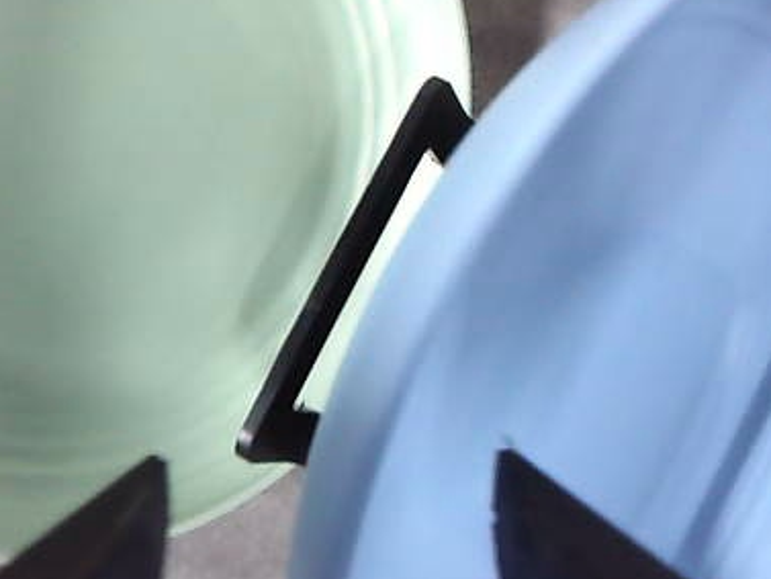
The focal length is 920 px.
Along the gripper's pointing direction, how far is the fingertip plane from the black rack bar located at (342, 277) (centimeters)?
about 10.4 centimeters
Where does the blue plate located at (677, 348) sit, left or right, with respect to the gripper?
right
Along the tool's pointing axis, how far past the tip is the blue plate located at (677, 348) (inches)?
about 2.8 inches
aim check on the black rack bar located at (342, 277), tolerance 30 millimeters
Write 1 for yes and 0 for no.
1
